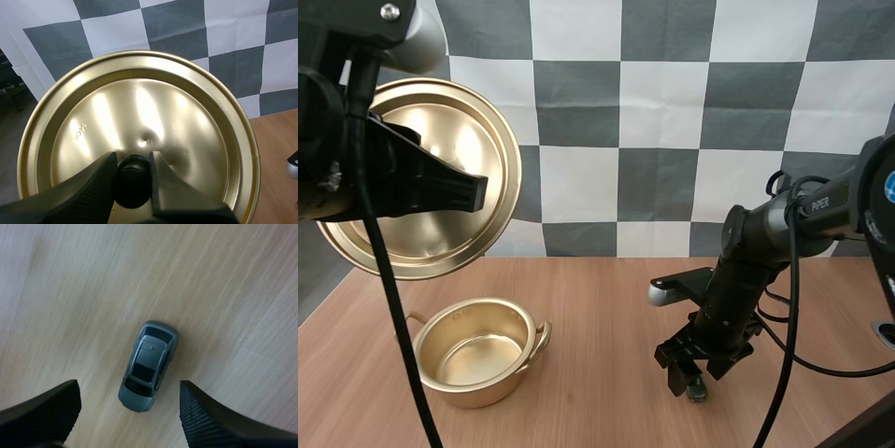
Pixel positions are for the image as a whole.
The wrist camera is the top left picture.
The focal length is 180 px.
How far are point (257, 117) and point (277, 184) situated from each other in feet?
0.792

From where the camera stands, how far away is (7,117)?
8.215 ft

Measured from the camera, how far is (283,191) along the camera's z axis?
41.5cm

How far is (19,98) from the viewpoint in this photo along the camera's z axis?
281.6 cm

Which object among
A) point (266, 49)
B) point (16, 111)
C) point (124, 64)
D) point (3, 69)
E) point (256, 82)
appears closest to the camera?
point (124, 64)

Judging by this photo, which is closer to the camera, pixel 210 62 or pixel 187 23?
pixel 187 23

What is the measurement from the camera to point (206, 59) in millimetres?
518

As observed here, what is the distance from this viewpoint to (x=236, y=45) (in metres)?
0.498

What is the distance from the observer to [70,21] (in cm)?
46.2

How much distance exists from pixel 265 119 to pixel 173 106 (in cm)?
56.9

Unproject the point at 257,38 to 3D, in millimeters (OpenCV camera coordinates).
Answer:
(295, -200, 487)

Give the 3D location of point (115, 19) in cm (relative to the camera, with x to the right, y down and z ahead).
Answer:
(-8.5, -23.2, 46.3)

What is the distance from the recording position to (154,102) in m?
0.155

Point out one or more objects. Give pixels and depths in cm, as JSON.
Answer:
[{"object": "lid", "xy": [140, 107], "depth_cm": 15.5}]

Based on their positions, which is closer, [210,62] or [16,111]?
[210,62]

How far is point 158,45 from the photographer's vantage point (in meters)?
0.496

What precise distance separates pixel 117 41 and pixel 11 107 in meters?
2.945

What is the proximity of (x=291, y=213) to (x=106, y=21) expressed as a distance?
2.002 feet
